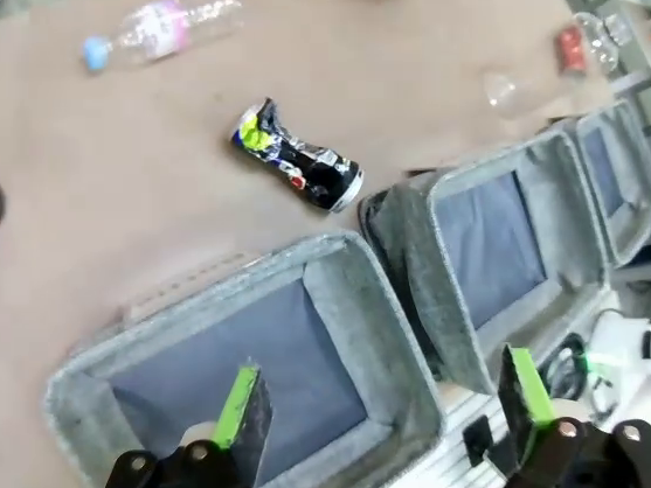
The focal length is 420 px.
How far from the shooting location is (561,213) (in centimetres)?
52.6

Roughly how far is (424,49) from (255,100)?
10.41 inches

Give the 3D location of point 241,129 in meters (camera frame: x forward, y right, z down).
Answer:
(0.359, -0.073, -0.101)

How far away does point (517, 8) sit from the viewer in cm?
65.5

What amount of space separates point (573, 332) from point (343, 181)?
652mm

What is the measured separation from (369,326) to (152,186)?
0.811 ft

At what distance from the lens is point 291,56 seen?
445 millimetres

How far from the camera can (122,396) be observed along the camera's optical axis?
0.320 meters

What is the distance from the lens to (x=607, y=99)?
0.748 meters

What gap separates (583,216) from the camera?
49.6 centimetres

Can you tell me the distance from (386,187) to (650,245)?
211.7cm

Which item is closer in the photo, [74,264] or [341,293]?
[74,264]

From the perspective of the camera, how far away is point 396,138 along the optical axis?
485 millimetres

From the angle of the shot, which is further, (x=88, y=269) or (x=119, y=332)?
(x=88, y=269)

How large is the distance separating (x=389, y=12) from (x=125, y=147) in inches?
15.33

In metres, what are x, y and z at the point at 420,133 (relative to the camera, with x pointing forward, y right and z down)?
(0.500, 0.116, -0.135)

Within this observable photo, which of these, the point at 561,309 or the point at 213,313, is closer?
the point at 213,313

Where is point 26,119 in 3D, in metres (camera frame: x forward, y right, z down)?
(0.323, -0.285, -0.122)

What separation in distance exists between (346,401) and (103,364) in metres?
0.234

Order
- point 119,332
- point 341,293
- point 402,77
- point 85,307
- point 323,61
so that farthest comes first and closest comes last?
1. point 402,77
2. point 323,61
3. point 341,293
4. point 85,307
5. point 119,332

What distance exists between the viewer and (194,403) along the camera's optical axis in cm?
34.5

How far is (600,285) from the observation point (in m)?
0.489

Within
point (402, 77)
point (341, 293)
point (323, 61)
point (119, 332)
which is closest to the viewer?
point (119, 332)
